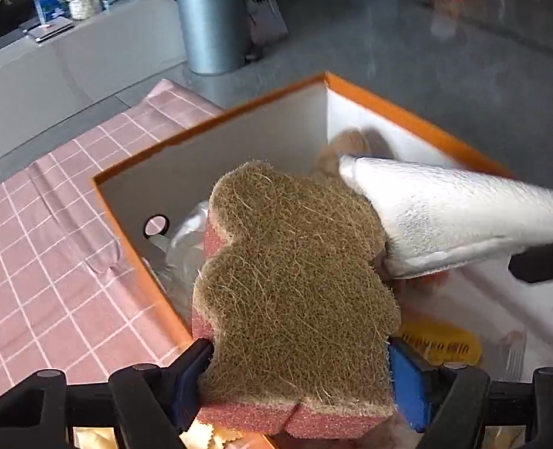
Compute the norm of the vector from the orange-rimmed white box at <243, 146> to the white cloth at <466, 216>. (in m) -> 0.189 metres.
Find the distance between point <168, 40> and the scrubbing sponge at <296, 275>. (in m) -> 1.570 metres.
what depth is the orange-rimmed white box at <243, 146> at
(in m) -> 0.317 metres.
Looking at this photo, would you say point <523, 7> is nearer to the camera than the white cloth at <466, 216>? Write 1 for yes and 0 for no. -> 0
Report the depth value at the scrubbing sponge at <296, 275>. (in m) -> 0.141 metres.
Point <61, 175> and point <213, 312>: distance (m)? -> 0.403 metres.
